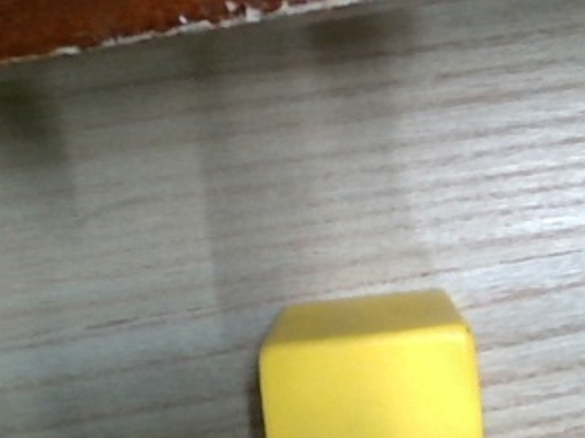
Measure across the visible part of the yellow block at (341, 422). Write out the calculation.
True span ≈ 5.0 cm
Edge pixels: (267, 431), (479, 407)
Span in the image = √((479 - 267)² + (431 - 407)²) = 213 px
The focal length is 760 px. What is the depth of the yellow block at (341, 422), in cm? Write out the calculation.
Distance from the camera = focal length × true span / span in the image = 760 × 5.0 / 213 = 17.8 cm
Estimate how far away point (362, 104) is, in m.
0.221
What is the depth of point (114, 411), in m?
0.223
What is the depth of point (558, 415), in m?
0.229
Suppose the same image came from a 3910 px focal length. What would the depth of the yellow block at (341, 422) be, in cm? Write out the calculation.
Distance from the camera = focal length × true span / span in the image = 3910 × 5.0 / 213 = 91.8 cm
